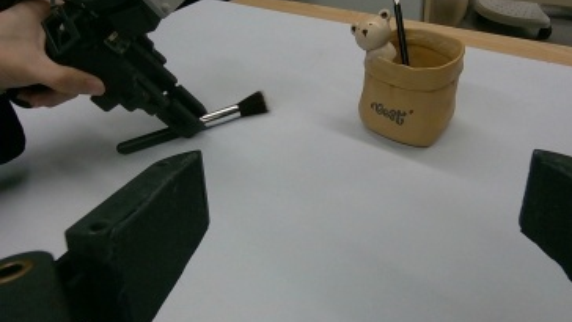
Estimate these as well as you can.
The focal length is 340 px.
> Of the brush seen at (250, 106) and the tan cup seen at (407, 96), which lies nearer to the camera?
the tan cup
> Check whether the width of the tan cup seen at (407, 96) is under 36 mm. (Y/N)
N
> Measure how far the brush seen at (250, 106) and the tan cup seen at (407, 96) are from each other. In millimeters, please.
~165 mm
